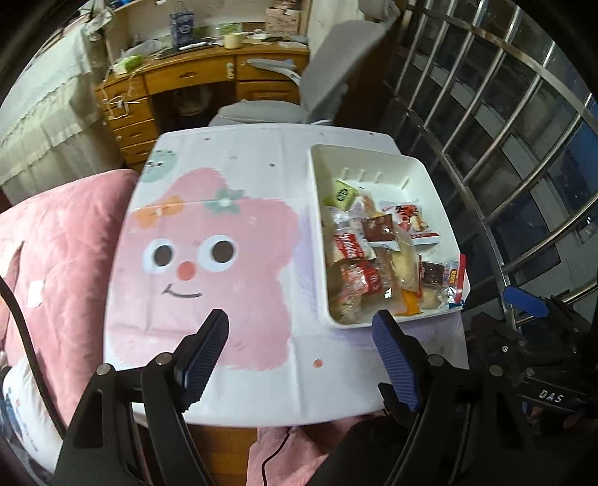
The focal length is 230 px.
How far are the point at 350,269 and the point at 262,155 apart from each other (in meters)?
0.34

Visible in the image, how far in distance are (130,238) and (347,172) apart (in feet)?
1.51

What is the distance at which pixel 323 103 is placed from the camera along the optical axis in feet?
1.96

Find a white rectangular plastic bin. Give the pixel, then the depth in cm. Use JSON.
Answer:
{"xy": [398, 169], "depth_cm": 44.3}

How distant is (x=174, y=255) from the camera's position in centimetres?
36.3

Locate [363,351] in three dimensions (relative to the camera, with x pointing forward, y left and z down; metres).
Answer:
(0.328, -0.102, 0.152)

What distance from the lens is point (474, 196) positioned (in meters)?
0.43

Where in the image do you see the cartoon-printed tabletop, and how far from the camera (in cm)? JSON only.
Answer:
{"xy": [209, 239], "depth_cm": 38.4}

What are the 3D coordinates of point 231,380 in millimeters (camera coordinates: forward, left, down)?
(291, 96, 184)

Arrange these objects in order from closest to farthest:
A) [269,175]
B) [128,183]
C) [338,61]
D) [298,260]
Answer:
[298,260] → [269,175] → [338,61] → [128,183]

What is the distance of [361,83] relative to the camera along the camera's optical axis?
2.380 feet

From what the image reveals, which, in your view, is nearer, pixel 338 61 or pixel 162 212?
pixel 162 212

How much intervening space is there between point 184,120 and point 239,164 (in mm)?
1284

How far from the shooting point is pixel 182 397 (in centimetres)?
6.3

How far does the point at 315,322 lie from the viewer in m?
0.34

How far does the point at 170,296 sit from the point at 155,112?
1.25 meters

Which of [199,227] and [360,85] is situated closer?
[199,227]

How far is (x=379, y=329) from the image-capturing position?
107mm

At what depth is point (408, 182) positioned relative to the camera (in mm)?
465
